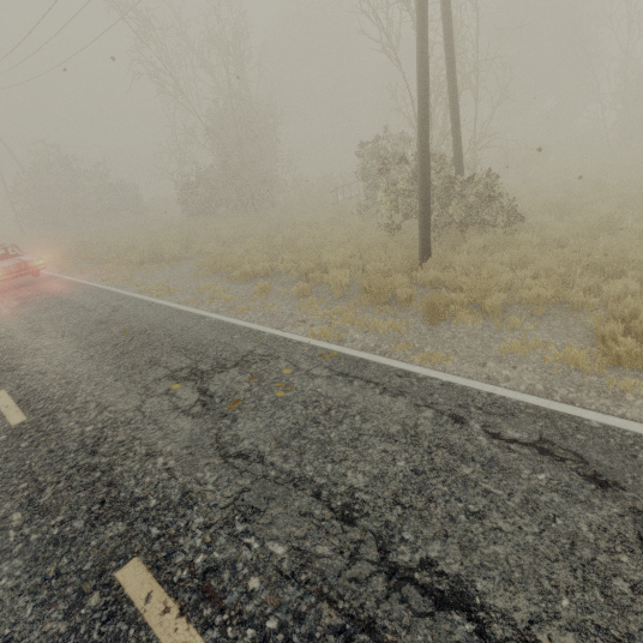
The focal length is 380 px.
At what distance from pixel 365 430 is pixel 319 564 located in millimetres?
1480

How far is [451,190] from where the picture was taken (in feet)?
33.5

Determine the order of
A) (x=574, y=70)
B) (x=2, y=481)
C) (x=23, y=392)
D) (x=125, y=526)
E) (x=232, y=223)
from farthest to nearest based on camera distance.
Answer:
(x=574, y=70) → (x=232, y=223) → (x=23, y=392) → (x=2, y=481) → (x=125, y=526)

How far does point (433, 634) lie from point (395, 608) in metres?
0.26

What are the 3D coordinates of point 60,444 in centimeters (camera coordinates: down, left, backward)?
(147, 314, -486)

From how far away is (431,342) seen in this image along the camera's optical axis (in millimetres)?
6044

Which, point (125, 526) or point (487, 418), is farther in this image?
point (487, 418)

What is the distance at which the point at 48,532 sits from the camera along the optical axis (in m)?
3.67

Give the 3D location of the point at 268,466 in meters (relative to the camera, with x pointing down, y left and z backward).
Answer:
(1.42, 0.52, -3.92)

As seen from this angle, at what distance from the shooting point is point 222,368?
5984 millimetres

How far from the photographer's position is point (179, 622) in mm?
2746

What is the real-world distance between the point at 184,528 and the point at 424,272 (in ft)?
22.1

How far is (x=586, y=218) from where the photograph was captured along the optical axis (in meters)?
10.2

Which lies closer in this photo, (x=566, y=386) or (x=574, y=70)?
(x=566, y=386)

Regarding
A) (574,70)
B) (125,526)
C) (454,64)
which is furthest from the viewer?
(574,70)

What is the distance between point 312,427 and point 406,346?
236 centimetres

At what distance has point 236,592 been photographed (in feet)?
9.36

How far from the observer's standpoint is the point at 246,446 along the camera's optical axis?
4.23 meters

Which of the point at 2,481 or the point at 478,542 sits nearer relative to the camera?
the point at 478,542

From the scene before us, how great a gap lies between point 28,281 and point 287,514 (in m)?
16.3

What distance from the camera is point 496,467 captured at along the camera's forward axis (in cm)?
344

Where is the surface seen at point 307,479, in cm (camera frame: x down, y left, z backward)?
(146, 12, -367)
